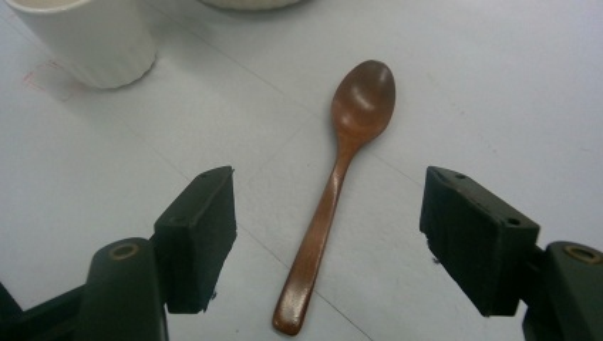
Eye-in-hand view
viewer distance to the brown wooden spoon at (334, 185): 186 millimetres
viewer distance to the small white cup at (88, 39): 186 millimetres
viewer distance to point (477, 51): 253 millimetres
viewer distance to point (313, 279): 168 millimetres
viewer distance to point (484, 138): 218 millimetres
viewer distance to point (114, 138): 211 millimetres
